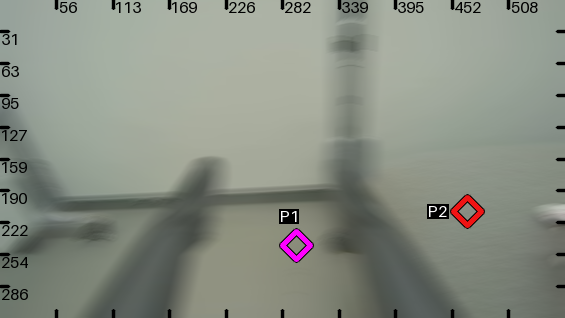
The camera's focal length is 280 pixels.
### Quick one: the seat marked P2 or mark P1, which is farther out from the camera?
mark P1

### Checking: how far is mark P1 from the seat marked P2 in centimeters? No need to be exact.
49

